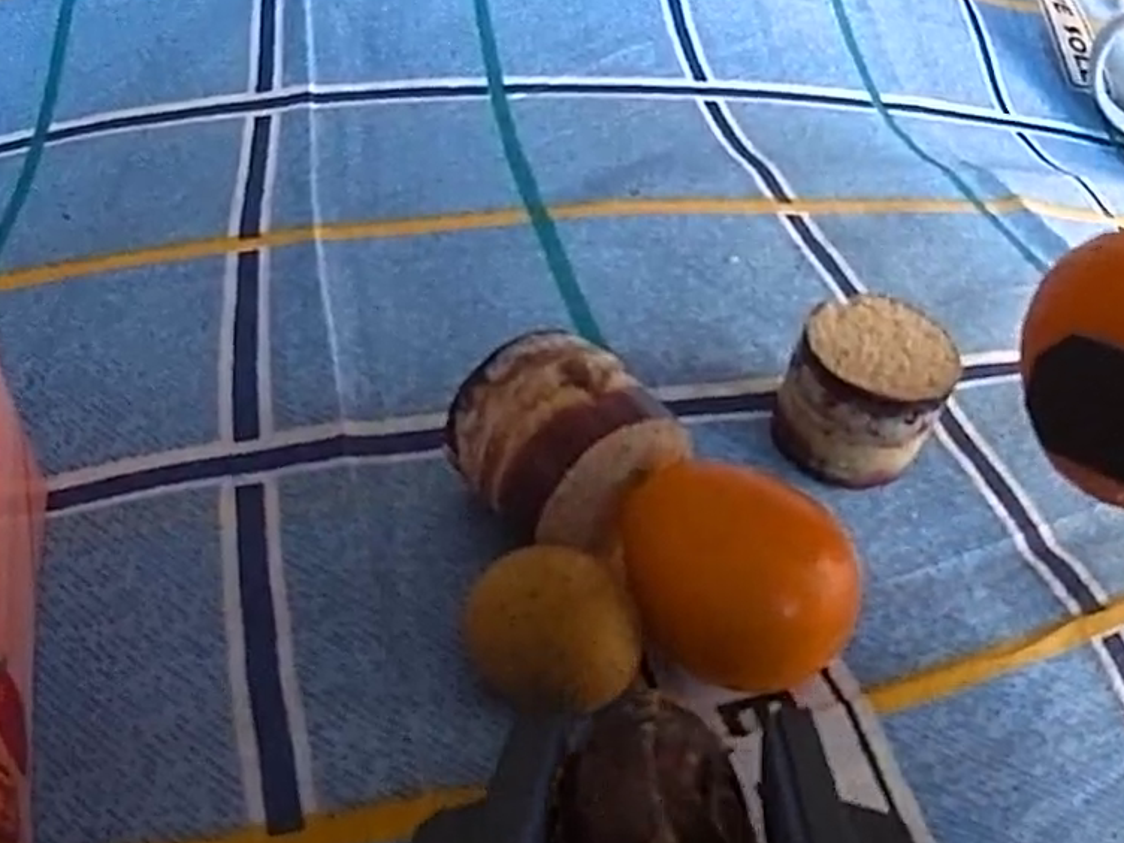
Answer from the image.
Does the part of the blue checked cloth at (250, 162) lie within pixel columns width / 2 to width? no
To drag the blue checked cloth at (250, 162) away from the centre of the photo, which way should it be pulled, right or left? left
